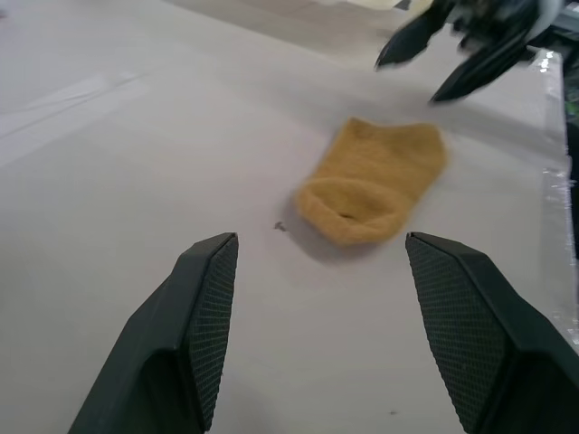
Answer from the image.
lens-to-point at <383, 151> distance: 26.7 centimeters
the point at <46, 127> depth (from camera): 24.7 centimeters
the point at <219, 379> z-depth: 7.7 centimeters
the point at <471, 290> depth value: 6.9 centimeters
